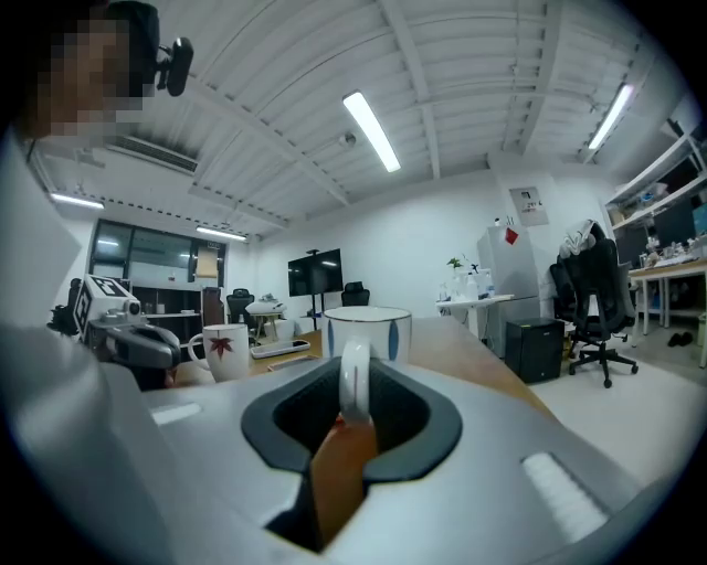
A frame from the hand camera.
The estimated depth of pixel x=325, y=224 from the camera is 11.2 feet.
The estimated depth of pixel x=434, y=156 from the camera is 6.4 feet.
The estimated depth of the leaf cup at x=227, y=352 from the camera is 0.7 feet.
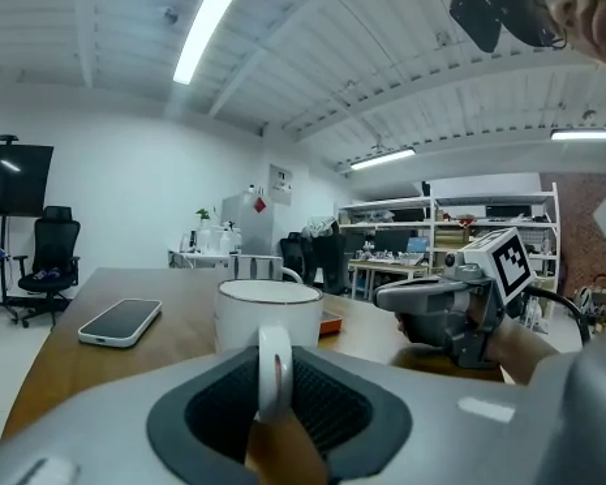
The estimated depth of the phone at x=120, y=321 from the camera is 0.6 feet.
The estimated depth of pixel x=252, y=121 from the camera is 9.9 feet.
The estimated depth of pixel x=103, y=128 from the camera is 4.8 feet.
